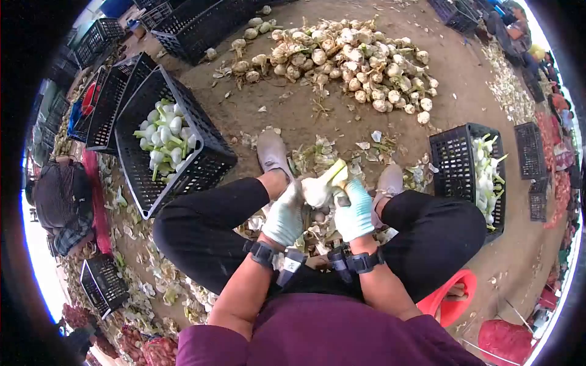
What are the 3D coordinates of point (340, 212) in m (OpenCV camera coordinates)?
(0.049, 0.038, 0.301)

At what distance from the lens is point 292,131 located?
0.624 m

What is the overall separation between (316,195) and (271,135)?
13.19 inches

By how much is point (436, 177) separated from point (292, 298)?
0.714 m

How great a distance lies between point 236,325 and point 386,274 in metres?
0.266

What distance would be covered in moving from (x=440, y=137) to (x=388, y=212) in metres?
0.417

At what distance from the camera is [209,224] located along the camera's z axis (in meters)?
0.333

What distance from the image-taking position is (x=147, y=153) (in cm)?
48.9

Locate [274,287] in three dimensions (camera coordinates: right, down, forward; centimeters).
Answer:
(-6.3, 17.5, 29.6)

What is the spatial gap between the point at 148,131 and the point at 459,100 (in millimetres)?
1489

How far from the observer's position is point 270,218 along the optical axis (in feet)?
1.015

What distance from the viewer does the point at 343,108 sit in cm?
63.6

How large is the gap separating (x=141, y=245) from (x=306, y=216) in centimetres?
84.9

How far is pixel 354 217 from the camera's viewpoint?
287mm

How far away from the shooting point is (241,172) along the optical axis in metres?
0.607

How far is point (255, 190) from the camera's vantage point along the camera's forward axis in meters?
0.460

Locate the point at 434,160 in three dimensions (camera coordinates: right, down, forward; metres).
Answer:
(0.522, -0.118, 0.657)

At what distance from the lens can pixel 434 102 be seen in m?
0.700
